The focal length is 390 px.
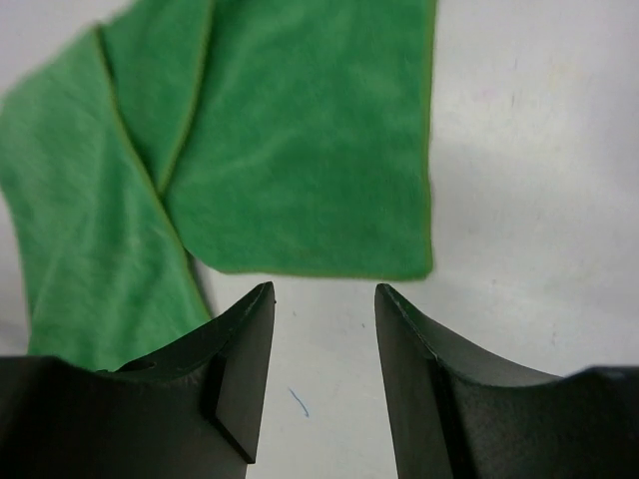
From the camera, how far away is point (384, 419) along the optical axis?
10.49 inches

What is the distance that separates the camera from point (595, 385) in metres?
0.03

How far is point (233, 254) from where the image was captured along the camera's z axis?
26.6 cm

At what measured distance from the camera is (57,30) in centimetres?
27.0

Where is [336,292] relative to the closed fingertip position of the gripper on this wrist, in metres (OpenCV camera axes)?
(0.008, 0.013, 0.107)

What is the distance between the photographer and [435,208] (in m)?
0.23

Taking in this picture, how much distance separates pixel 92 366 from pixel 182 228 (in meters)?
0.16

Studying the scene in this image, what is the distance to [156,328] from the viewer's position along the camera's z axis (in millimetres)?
293

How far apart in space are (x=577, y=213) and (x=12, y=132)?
15.52 inches

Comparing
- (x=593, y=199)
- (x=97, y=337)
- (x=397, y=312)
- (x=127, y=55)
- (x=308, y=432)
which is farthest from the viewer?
(x=97, y=337)

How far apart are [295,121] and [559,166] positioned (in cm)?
14.9

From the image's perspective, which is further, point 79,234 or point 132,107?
point 79,234

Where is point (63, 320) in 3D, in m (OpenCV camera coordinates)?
(-0.219, 0.062, 0.322)

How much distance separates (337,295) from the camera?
256 millimetres

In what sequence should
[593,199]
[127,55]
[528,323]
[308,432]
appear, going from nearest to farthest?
[593,199] < [528,323] < [127,55] < [308,432]

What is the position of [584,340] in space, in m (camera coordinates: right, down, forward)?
(0.147, 0.054, 0.221)

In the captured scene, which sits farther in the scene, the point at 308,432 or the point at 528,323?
the point at 308,432

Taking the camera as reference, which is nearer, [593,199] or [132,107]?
[593,199]

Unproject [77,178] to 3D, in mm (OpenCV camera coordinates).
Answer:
(-188, -51, 292)

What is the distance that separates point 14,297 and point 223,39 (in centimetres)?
28.9

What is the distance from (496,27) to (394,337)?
0.587 feet

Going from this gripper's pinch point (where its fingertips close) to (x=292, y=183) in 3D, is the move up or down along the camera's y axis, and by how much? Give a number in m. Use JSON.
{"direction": "up", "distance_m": 0.057}

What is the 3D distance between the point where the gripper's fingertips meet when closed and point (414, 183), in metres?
0.11

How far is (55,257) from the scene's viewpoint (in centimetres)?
31.3

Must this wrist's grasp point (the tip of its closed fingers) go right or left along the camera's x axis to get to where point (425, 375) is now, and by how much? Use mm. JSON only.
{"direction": "right", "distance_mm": 20}

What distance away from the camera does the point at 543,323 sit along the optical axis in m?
0.23

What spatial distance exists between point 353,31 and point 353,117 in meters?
0.05
